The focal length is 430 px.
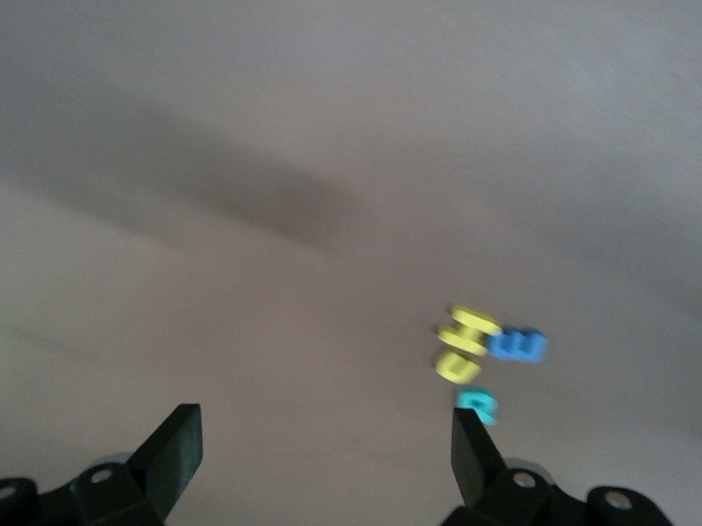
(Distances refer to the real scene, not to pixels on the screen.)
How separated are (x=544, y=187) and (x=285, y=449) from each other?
0.308 m

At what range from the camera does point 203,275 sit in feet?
0.984

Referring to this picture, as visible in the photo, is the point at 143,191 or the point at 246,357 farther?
the point at 246,357

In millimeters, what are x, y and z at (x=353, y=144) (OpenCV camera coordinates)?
(0, -72, 249)

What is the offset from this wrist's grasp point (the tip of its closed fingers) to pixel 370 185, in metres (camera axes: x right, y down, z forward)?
(0.020, -0.112, 0.096)

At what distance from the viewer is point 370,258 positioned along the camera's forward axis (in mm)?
286

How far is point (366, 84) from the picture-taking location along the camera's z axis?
0.763 feet

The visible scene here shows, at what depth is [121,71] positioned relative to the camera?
9.31 inches

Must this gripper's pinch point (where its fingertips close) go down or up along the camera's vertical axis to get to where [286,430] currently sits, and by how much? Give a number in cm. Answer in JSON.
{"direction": "down", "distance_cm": 8.1}

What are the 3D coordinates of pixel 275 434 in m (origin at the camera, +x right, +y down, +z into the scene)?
(-0.070, 0.149, 0.378)

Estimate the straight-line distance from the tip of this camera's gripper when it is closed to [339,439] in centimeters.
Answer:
23.1

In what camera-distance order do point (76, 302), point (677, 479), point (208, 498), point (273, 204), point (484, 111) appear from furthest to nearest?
point (208, 498), point (677, 479), point (76, 302), point (273, 204), point (484, 111)

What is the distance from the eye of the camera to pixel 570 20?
0.694 ft

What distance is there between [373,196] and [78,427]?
35.2 centimetres

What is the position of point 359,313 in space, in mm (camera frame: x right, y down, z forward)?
(3, 34, 309)

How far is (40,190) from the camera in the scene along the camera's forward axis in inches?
10.82

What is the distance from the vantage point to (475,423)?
13.6 cm

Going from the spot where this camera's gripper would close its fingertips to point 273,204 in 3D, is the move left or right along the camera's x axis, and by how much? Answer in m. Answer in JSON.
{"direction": "left", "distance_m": 0.041}

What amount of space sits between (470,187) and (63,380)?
0.365m

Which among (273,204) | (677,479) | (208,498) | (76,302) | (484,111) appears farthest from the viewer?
(208,498)

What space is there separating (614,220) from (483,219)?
8.1cm

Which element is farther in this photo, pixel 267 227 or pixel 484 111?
pixel 267 227

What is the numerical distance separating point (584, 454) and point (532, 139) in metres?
0.284

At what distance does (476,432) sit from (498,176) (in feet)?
0.553

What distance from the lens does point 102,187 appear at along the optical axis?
0.271 metres

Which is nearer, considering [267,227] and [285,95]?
[285,95]

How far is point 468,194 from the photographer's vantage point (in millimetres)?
260
